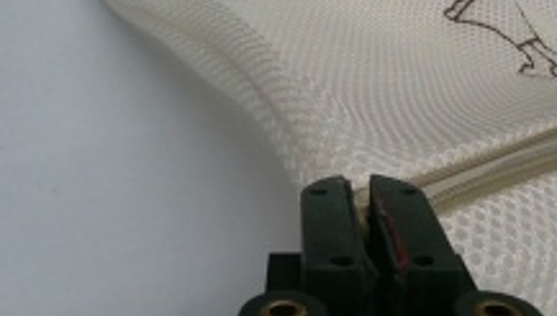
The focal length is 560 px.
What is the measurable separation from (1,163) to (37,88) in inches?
1.75

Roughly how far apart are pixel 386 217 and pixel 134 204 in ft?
0.48

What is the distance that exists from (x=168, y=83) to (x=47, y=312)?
0.12 m

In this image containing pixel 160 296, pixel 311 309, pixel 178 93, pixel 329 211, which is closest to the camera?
pixel 311 309

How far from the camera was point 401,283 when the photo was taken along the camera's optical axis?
7.8cm

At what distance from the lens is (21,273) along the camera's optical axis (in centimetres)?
19.2

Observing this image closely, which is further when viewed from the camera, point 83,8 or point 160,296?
point 83,8

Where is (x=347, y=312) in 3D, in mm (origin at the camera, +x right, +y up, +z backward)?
(10, -22, -79)

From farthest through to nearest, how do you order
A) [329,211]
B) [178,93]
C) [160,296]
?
1. [178,93]
2. [160,296]
3. [329,211]

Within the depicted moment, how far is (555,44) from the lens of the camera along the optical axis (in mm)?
308

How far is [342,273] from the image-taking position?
7.9 centimetres

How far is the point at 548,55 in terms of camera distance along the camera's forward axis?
300 millimetres

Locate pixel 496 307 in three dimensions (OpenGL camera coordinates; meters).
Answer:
(0.029, -0.020, -0.072)

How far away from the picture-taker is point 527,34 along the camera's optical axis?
310 mm

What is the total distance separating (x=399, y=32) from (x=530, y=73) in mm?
71

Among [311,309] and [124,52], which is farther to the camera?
[124,52]

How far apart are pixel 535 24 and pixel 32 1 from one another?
0.895 feet

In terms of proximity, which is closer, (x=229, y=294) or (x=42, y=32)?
(x=229, y=294)

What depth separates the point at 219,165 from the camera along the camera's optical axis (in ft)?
0.78

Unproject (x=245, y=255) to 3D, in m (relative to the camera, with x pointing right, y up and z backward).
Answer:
(-0.012, -0.037, -0.212)

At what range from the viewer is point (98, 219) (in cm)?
21.2

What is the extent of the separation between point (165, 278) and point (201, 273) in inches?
0.51

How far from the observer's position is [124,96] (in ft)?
0.85
